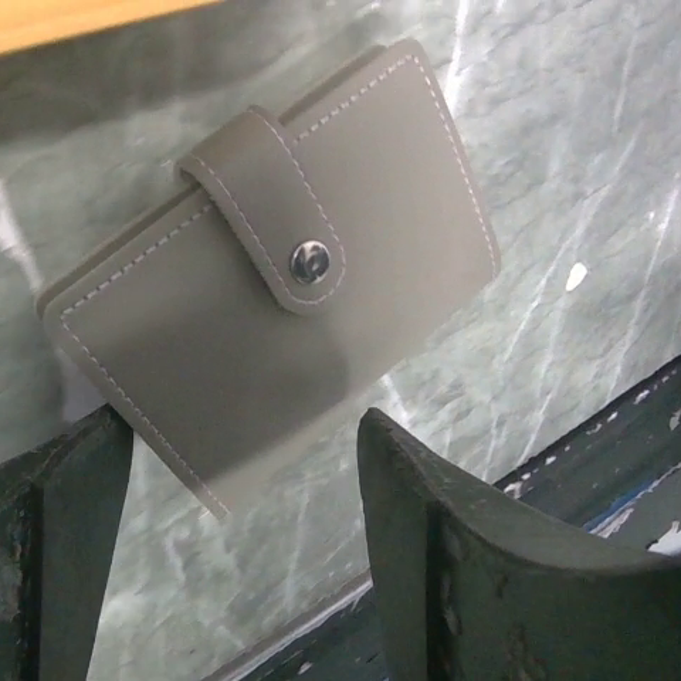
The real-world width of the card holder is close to 10.2 cm.
